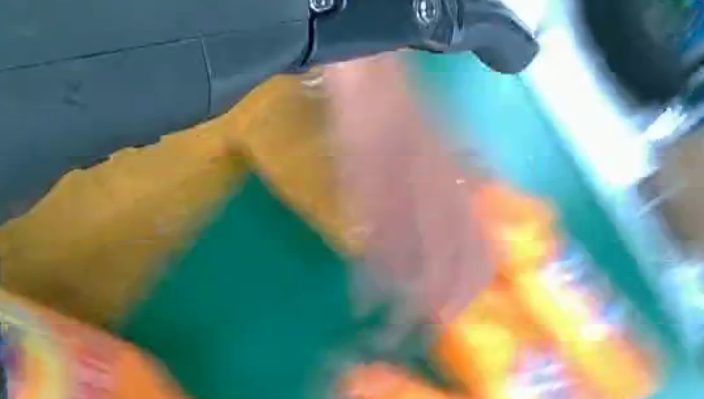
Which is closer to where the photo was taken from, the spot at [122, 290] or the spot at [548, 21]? the spot at [122, 290]
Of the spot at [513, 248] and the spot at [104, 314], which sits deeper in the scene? the spot at [513, 248]
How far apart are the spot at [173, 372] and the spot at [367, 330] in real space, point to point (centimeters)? 15.4 cm
